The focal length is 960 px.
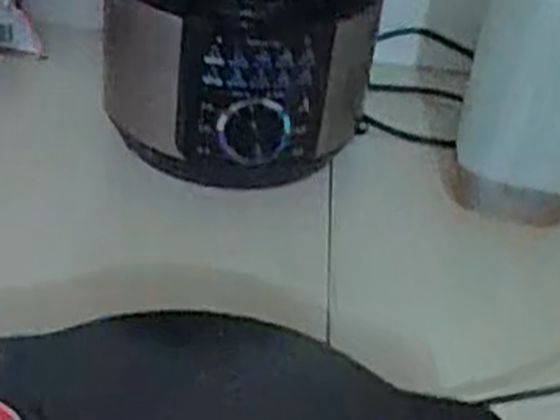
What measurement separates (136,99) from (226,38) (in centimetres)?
12.8

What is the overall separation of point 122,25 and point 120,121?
0.121m

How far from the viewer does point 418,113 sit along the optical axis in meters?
1.183

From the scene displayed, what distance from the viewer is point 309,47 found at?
81.7 cm

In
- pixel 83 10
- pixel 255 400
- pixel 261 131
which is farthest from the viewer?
pixel 83 10

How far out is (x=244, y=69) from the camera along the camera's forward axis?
31.79 inches

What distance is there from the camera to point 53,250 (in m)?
1.098

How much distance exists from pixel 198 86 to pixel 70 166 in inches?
10.05

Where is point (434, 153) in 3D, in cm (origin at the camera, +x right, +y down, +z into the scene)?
(15.6, -5.7, 97.6)

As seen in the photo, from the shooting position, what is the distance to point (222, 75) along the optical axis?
0.812m

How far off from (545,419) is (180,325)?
0.940 feet

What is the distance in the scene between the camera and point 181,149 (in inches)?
34.91

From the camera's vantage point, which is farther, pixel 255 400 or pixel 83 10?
pixel 83 10

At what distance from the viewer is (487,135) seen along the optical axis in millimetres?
932

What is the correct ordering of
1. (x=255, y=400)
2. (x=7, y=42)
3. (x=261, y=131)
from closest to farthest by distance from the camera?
(x=255, y=400)
(x=261, y=131)
(x=7, y=42)

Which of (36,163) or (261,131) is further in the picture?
(36,163)

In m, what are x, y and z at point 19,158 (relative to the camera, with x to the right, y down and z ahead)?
(-0.291, -0.057, 1.055)

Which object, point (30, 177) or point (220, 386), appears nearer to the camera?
point (220, 386)

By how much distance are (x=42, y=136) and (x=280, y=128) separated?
30.1 cm

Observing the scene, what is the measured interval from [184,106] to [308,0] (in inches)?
5.62

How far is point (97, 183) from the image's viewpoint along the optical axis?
3.296 ft

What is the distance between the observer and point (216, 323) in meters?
0.641

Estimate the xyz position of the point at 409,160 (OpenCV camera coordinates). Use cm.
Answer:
(12.9, -5.0, 96.0)
